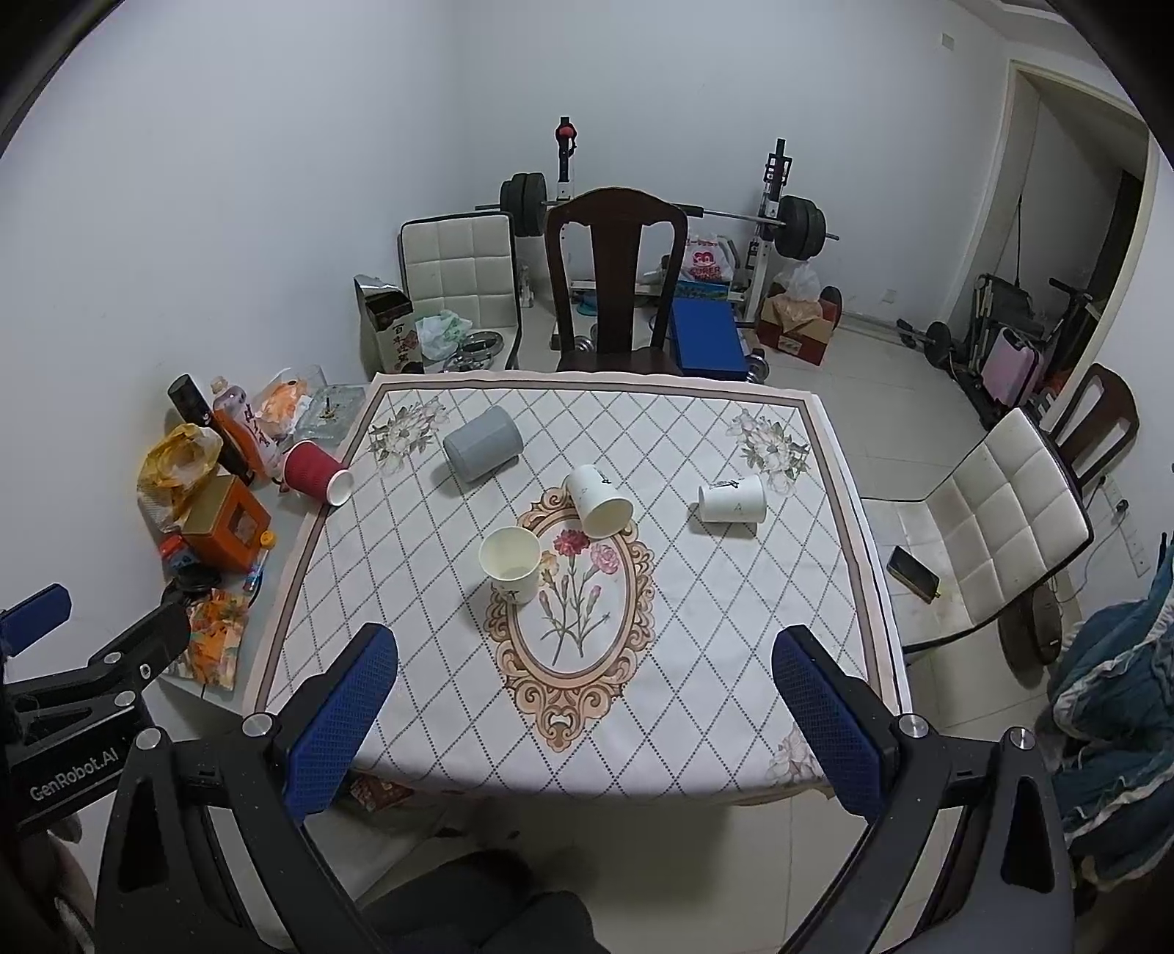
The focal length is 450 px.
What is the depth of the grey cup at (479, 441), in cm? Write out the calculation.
Physical size ≈ 8.8 cm
Edges: (468, 421), (497, 472)
Apparent size = √((497 − 468)² + (472 − 421)²) = 59 px
Distance from the camera = focal length × physical size ÷ apparent size = 450 × 8.8 ÷ 59 = 67.1 cm
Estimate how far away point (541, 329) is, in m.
2.193
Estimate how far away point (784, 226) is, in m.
1.663
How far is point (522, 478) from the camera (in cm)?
69.1
